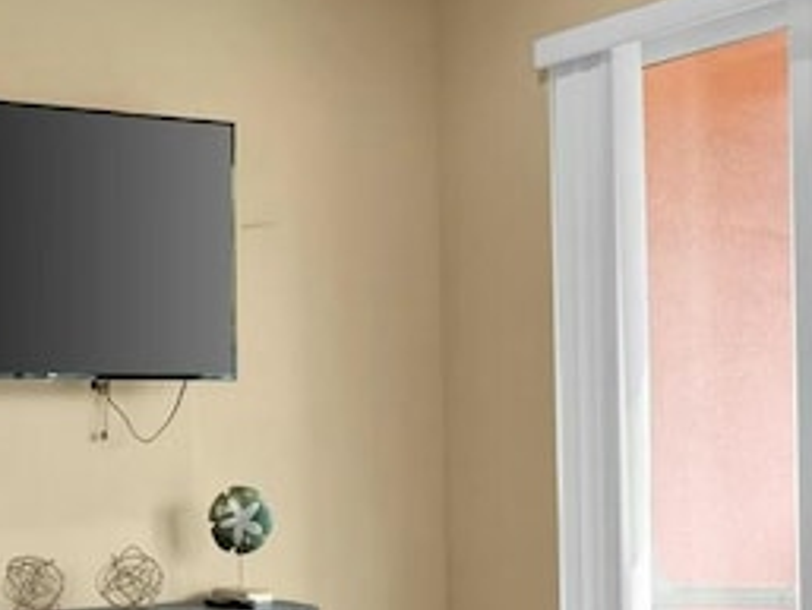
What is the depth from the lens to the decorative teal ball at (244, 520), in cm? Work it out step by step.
Edges: (240, 484), (240, 557)
Physical span parallel to the image plane: about 20.2 cm
Span in the image = 557 - 484 = 73 px
Focal length: about 1690 px
Distance from the camera = focal length * physical span / span in the image = 1690 * 20.2 / 73 = 467.6 cm
